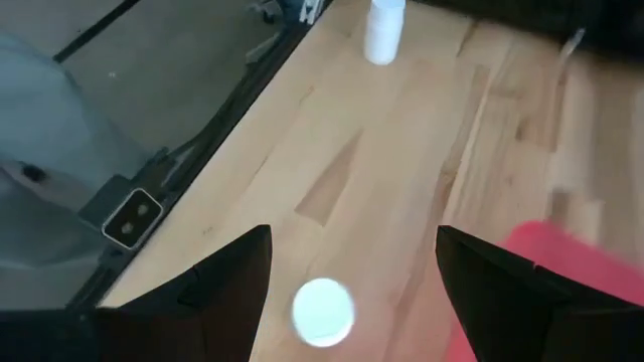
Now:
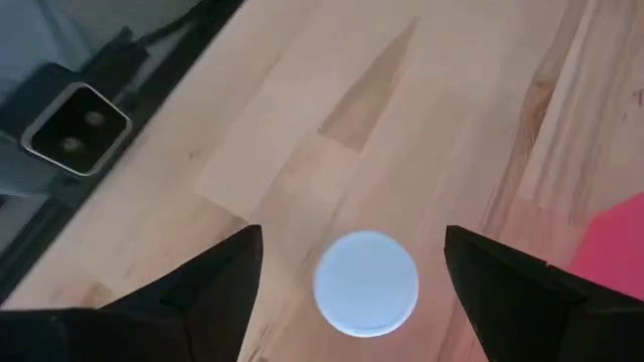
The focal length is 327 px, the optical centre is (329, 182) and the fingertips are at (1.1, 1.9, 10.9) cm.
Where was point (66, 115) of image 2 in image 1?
[127, 209]
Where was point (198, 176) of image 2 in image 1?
[209, 245]
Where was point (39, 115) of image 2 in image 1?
[112, 211]
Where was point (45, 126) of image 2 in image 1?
[115, 217]
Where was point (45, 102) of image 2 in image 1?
[116, 202]
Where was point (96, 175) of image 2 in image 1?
[136, 248]
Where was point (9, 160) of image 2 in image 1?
[90, 241]
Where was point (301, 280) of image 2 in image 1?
[285, 316]
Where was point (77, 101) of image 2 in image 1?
[134, 199]
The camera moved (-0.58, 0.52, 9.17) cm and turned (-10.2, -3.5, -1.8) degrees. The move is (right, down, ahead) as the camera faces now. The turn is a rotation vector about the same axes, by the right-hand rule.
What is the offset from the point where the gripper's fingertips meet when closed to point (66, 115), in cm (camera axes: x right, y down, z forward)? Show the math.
Same point in image 1: (127, 209)
Lens distortion: small
Corrected for the turn = (127, 209) rotated by (10.2, 3.5, 1.8) degrees = (153, 145)
Disparity in x = 153 - 66 = 87 px
Pixels from centre = 153 - 329 = -176 px
Depth = (focal length * move right - pixels from centre * move ahead) / disparity = (327 * (-0.58) - (-176) * 9.17) / 87 = (-189.66 - (-1613.92)) / 87 = 1424.26 / 87 = 16.4 cm
Right of the camera ~ -13.4 cm
Down from the camera ~ -3.4 cm
Offset = (right, down, depth) - fingertips = (-13.4, -3.4, 16.4) - (1.1, 1.9, 10.9) = (-14.5, -5.3, 5.5) cm
Is that point where the fingertips would close? no
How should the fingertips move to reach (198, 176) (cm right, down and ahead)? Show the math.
Same point in image 1: (209, 245)
Lens distortion: small
Corrected for the turn = (209, 245) rotated by (10.2, 3.5, 1.8) degrees = (232, 182)
Disparity in x = 232 - 198 = 34 px
Pixels from centre = 232 - 329 = -97 px
Depth = (focal length * move right - pixels from centre * move ahead) / disparity = (327 * (-0.58) - (-97) * 9.17) / 34 = (-189.66 - (-889.49)) / 34 = 699.83 / 34 = 20.6 cm
Right of the camera = (x - centre x) * depth / focal length = (198 - 329) * 20.6 / 327 = -8.3 cm
Down from the camera = (y - centre y) * depth / focal length = (176 - 182) * 20.6 / 327 = -0.4 cm
Offset = (right, down, depth) - fingertips = (-8.3, -0.4, 20.6) - (1.1, 1.9, 10.9) = (-9.4, -2.3, 9.7) cm
Is that point where the fingertips would close? no
